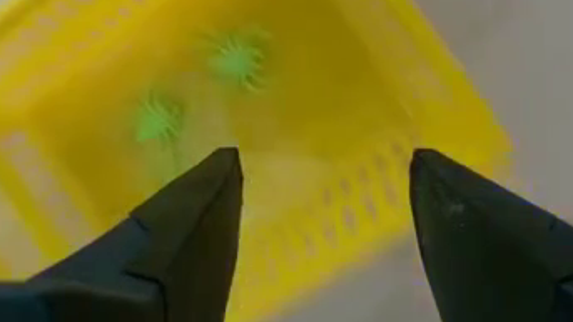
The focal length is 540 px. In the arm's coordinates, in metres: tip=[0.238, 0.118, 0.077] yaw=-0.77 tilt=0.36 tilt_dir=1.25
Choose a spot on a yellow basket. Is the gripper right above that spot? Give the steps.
Yellow basket: pixel (81, 62)
Going straight down, the gripper lands at: (350, 129)
Error right in the image: about -0.100 m
Error up in the image: about 0.024 m
Image right, in the arm's axes = (cos(yaw), sin(yaw)) = (cos(-0.77), sin(-0.77)) = (0.718, -0.696)
Image up, in the arm's axes = (-sin(yaw), cos(yaw)) = (0.696, 0.718)
Move = error right * image right + error up * image up = -0.100 * (0.718, -0.696) + 0.024 * (0.696, 0.718) = (-0.055, 0.087) m
Goal = tip + move = (0.238, 0.118) + (-0.055, 0.087) = (0.183, 0.205) m
Length of the move = sqrt((-0.055)^2 + 0.087^2) = 0.103 m
Lined up (within 0.02 m)? 0.103 >= 0.02, so no
